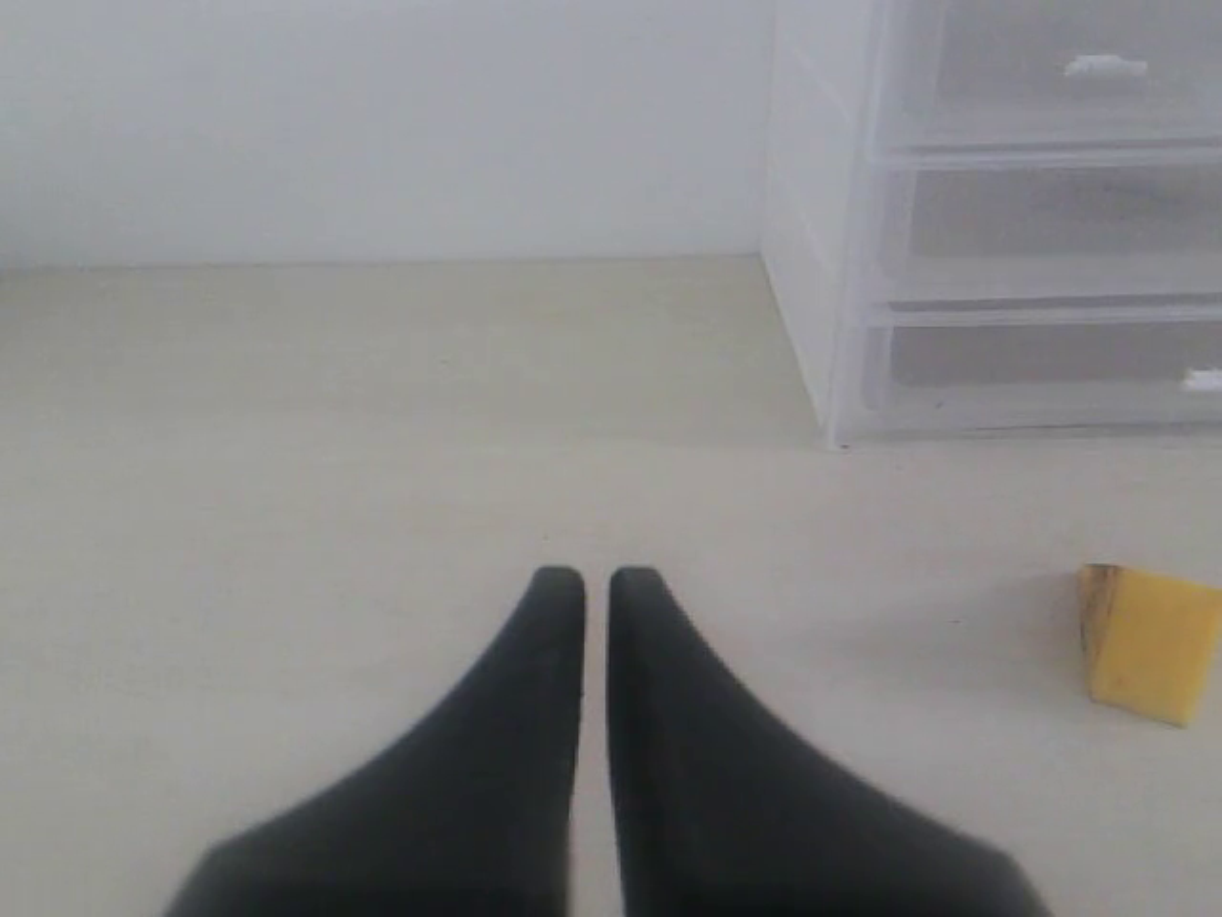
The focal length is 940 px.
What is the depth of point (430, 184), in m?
0.66
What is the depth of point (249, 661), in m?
0.37
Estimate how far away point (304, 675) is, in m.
0.36
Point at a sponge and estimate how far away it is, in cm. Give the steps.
Position in the image: (1146, 640)
Edge pixels: (1126, 711), (1156, 573)
Apparent size = √((1156 − 1126)² + (711 − 573)²) = 141 px
True size ≈ 5.1 cm
Depth = focal length × true size ÷ apparent size = 940 × 5.1 ÷ 141 = 34.0 cm
